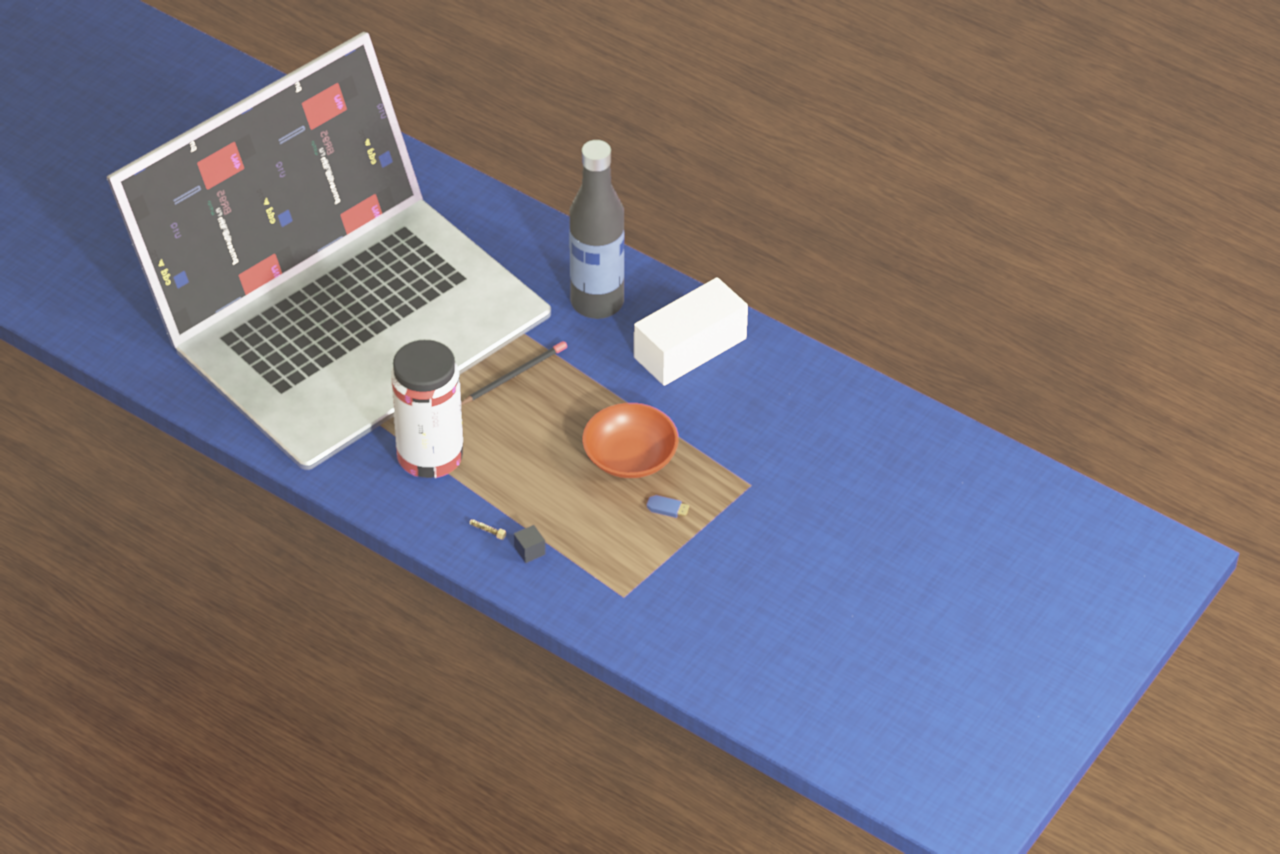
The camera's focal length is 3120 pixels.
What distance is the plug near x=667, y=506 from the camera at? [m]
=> 3.29
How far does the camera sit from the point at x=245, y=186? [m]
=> 3.43
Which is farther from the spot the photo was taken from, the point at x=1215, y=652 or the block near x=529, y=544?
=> point at x=1215, y=652
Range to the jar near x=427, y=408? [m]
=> 3.24
